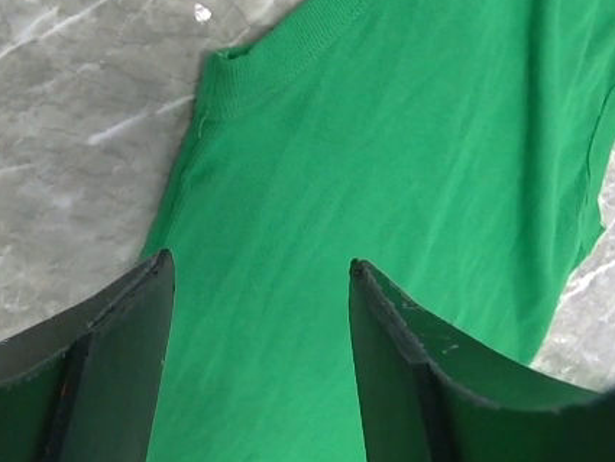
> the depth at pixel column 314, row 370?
About 33.3 centimeters from the camera.
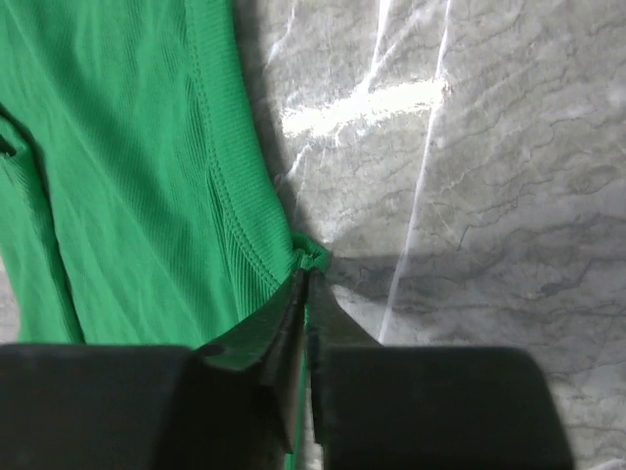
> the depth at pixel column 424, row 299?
About 13.8 centimeters from the camera.
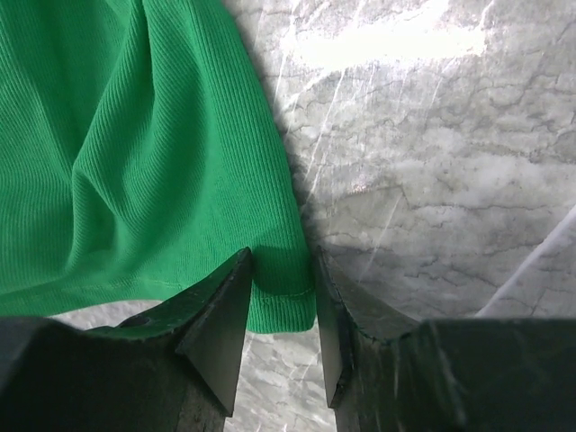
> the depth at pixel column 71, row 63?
About 17.4 centimeters from the camera.
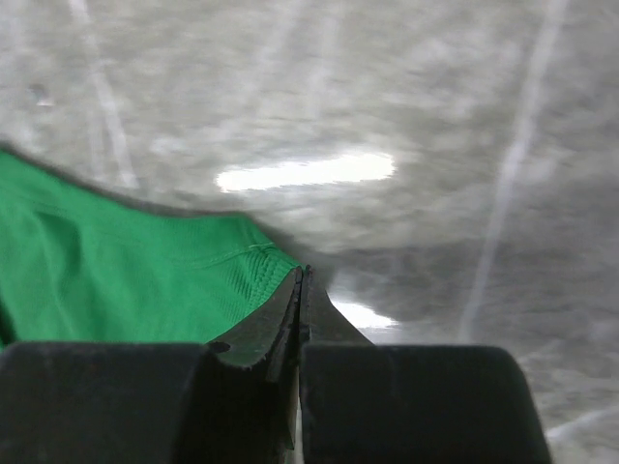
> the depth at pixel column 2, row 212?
About 23.9 centimeters from the camera.
